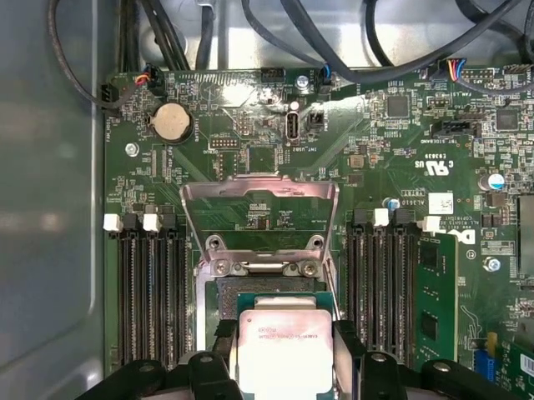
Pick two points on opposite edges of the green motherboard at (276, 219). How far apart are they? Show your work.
Actual span ≈ 20.9 cm
Edges: (122, 221), (523, 217)
Apparent span = sqrt((523 - 122)^2 + (221 - 217)^2) = 401 px
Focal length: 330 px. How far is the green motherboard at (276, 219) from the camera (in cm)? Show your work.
Depth = focal length * actual span / apparent span = 330 * 20.9 / 401 = 17.2 cm
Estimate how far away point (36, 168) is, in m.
0.136
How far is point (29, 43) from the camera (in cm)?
13.2
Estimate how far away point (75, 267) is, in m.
0.163
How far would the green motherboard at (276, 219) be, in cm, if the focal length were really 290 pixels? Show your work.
Depth = focal length * actual span / apparent span = 290 * 20.9 / 401 = 15.1 cm
